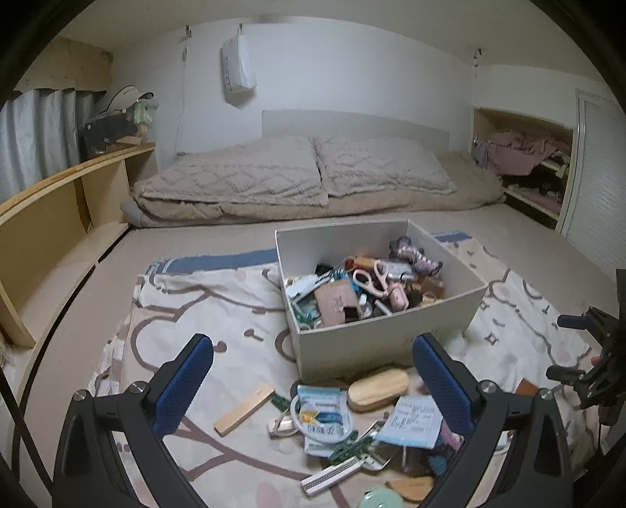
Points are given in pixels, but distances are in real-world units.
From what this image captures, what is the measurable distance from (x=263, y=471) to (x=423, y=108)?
1645 millimetres

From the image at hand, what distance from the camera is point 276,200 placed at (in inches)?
32.02

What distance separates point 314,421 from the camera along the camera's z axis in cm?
23.6

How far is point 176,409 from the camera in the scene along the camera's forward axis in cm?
6.8

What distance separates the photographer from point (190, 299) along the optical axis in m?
0.43

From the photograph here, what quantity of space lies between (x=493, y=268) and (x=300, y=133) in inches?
40.01

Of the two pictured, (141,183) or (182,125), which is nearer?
(141,183)

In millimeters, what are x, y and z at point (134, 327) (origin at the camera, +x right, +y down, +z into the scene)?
(-304, 102, 323)

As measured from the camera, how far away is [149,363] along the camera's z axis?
28.7cm

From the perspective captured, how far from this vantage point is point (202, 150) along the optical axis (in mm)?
995

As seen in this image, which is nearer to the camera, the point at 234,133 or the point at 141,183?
the point at 141,183

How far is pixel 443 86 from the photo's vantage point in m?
1.01

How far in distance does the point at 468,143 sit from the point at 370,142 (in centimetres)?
91.5

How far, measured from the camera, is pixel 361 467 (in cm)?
19.1

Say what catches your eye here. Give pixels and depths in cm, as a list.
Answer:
- blue-and-white packet [322, 416]: 24.0 cm
- cream patterned cloth [187, 313]: 39.6 cm

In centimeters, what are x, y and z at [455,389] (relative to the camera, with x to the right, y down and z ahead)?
(5.0, 4.2, 6.5)

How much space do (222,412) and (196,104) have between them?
1.22 metres

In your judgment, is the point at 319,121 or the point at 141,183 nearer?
the point at 141,183
